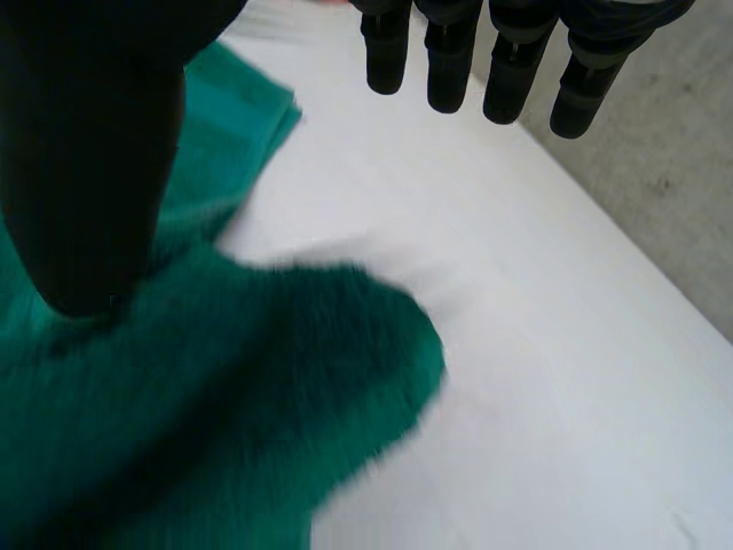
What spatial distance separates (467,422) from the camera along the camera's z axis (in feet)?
0.84

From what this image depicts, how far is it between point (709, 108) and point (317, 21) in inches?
18.66

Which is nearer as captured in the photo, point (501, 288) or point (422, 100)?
point (501, 288)

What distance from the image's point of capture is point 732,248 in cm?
55.0

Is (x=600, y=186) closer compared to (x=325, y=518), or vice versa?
(x=325, y=518)

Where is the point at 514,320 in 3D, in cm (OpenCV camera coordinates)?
(11.6, 3.7, 34.3)

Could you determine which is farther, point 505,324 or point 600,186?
point 600,186

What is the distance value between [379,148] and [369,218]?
0.10m

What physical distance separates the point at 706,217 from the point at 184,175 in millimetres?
615

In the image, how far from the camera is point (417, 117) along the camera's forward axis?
0.48 metres

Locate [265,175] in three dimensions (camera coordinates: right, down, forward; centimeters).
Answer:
(-6.4, -6.2, 29.6)

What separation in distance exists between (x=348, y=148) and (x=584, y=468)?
0.28 metres

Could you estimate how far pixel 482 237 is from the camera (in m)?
0.39

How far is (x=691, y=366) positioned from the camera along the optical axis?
1.517ft

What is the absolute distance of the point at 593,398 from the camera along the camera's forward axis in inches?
13.14

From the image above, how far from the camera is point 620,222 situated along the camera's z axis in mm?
626

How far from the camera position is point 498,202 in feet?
1.49
